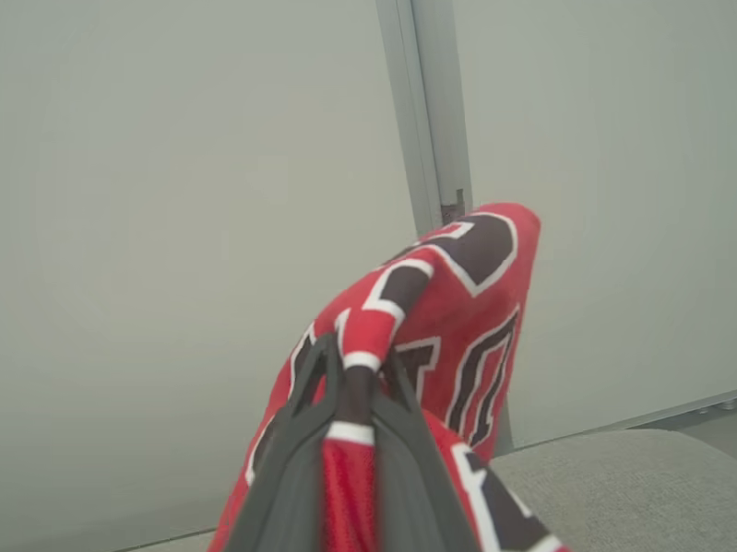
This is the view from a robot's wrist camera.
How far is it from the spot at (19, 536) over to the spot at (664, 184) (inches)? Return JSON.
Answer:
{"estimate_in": 38}
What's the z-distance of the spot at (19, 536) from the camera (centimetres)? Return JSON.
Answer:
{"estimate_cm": 61}
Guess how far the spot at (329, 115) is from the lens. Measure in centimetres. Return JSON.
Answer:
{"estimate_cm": 44}
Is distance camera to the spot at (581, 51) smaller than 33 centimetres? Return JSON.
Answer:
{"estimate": false}
